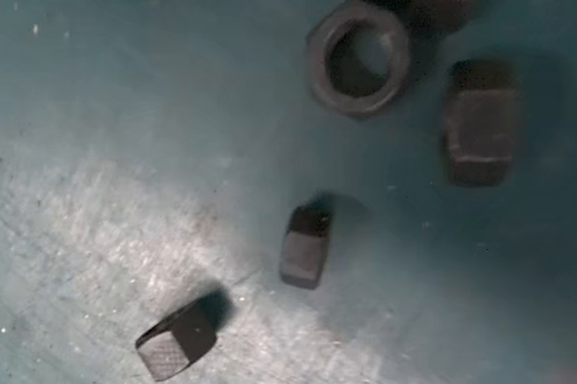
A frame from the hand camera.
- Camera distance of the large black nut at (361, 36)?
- 149mm
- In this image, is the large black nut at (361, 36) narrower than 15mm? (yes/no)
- no
